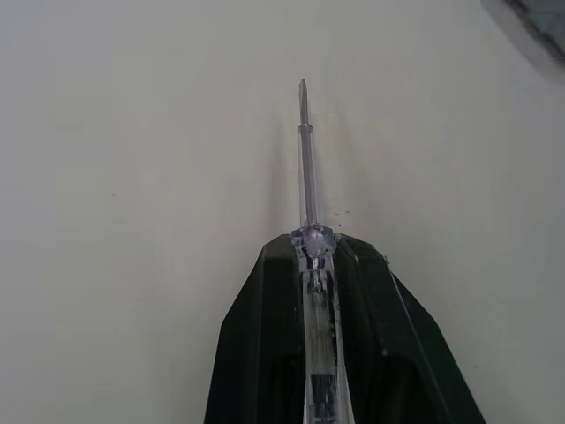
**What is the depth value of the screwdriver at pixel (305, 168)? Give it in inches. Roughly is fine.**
I'd say 5 inches.

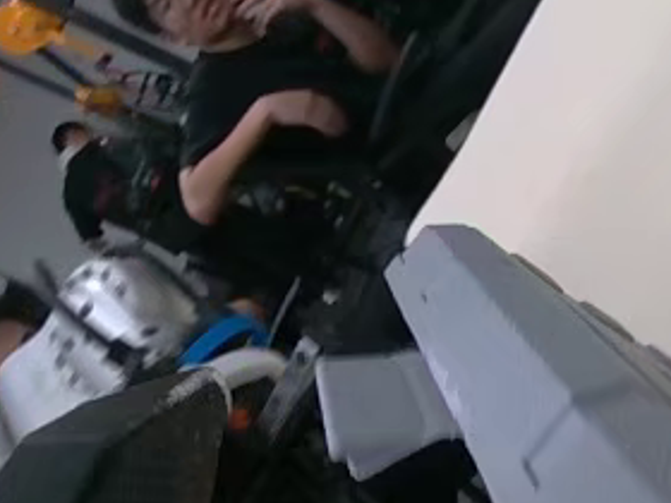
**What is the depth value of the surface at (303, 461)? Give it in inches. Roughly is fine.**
I'd say 13 inches.

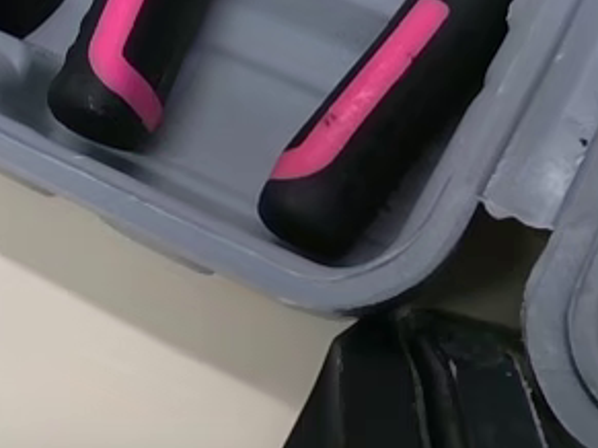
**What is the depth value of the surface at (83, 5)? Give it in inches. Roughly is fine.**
I'd say 5 inches.

